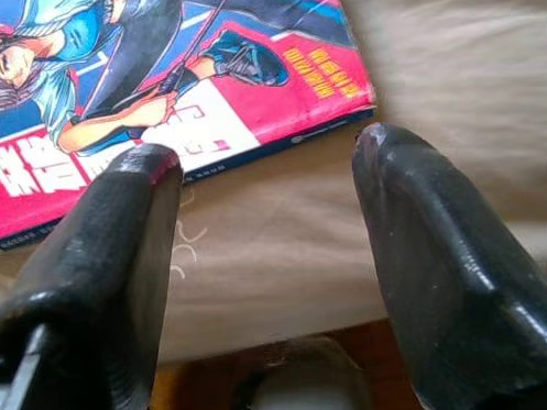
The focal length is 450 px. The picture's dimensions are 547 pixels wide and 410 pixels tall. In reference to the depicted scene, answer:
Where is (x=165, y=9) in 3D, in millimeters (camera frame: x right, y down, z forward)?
(-53, -96, 212)

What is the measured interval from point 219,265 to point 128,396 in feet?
0.433

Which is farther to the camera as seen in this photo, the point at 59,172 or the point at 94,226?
the point at 59,172

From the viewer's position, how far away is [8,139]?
8.65 inches

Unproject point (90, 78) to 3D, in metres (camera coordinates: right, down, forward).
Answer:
(-0.091, -0.063, 0.215)

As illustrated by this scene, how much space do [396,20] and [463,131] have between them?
55 mm

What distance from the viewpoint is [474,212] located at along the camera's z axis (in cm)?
6.3

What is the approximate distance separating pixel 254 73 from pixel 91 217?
0.147m

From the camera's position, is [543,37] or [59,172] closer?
[543,37]

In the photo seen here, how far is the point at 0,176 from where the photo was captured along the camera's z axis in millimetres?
217

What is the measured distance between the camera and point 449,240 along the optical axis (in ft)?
0.200

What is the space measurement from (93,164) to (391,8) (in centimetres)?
15.2

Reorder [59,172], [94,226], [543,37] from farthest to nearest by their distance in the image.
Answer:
[59,172], [543,37], [94,226]

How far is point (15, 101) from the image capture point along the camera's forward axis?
0.222 meters

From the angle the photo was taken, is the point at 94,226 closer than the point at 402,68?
Yes

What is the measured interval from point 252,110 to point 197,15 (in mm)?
58

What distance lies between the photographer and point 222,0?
205 mm

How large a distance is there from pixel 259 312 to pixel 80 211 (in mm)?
153

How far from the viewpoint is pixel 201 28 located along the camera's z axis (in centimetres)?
20.5

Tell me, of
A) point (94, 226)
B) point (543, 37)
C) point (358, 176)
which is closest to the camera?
point (94, 226)

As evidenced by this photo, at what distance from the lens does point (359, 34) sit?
0.187 meters

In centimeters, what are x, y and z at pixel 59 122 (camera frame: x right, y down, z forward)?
(-10.7, -4.1, 21.4)

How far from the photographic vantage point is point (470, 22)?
177mm
